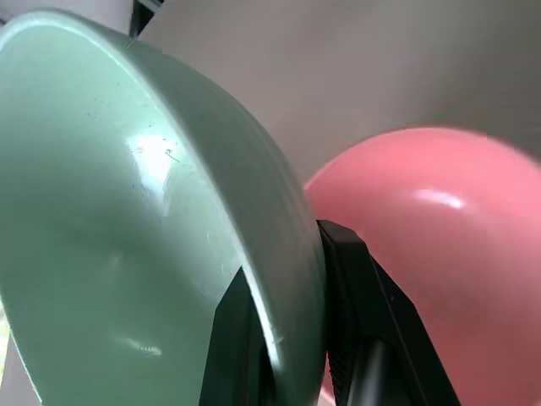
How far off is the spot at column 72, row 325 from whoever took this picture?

16.1 cm

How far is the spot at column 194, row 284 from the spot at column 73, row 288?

6.2 cm

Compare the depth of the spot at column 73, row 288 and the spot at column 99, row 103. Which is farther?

the spot at column 73, row 288

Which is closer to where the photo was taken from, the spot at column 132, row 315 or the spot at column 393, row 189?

the spot at column 132, row 315

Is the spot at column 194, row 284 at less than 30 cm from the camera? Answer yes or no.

yes

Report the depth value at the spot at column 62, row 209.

15.6 cm

